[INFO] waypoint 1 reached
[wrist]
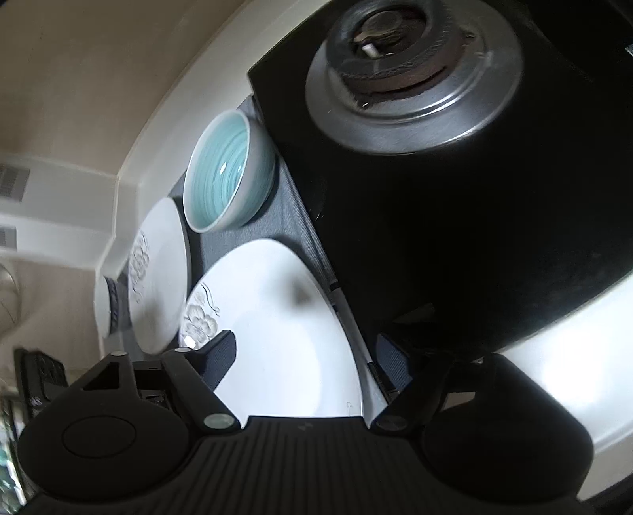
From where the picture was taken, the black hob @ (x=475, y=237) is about 6.3 inches away.
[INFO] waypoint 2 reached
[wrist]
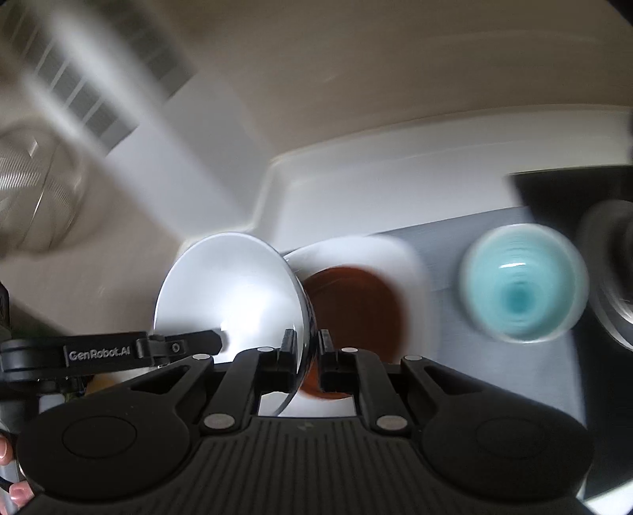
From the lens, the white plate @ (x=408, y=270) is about 11.7 inches away.
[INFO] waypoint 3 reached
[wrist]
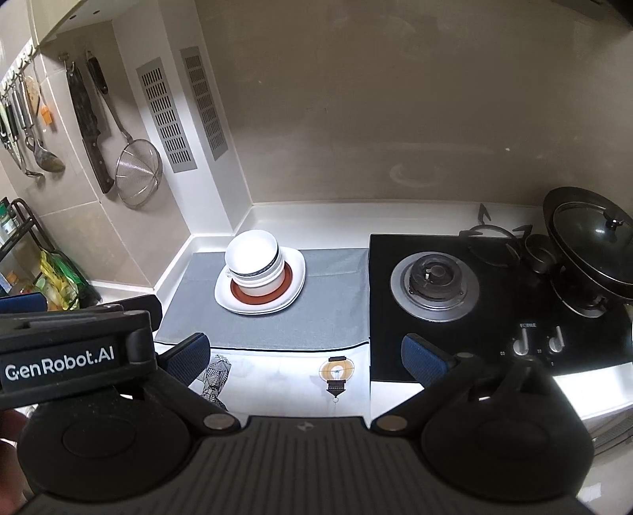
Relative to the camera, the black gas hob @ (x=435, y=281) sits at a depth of 23.0 inches.
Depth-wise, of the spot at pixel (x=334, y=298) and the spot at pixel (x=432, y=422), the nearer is the spot at pixel (x=432, y=422).
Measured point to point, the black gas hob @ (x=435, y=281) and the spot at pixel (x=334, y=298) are 8.7 inches apart.
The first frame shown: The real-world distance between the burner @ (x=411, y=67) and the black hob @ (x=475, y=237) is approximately 4.7 inches.
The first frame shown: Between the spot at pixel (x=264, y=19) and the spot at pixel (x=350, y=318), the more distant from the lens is the spot at pixel (x=264, y=19).
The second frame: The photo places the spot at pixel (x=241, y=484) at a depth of 1.5 inches.
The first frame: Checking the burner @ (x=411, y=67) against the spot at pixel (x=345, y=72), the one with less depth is the burner @ (x=411, y=67).
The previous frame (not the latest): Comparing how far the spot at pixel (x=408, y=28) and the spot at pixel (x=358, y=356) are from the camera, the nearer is the spot at pixel (x=358, y=356).
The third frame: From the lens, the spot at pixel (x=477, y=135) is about 23.4 inches away.
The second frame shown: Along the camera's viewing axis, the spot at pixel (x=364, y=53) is 12.0 inches out.
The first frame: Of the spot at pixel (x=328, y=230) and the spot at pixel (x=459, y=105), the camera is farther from the spot at pixel (x=328, y=230).
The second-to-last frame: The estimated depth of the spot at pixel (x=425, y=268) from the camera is 12.5 inches.
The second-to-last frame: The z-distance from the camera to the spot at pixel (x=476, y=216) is 12.4 inches.
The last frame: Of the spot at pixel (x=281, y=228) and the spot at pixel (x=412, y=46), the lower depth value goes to the spot at pixel (x=412, y=46).
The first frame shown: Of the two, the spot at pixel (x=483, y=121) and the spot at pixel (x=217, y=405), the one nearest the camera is the spot at pixel (x=217, y=405).
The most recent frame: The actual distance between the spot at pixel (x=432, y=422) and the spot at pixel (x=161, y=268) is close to 30.8 inches.
